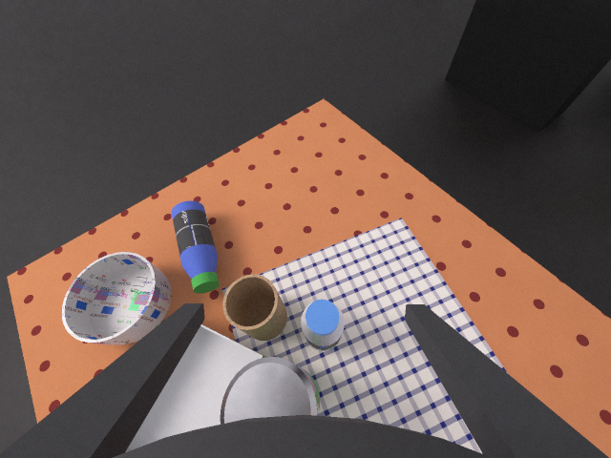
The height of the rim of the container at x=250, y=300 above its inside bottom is 7 cm.
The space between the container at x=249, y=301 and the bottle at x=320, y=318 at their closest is 2 cm.
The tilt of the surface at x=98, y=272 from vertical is 2 degrees.
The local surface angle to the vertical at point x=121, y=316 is 90 degrees.
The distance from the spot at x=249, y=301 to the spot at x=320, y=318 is 12 cm.
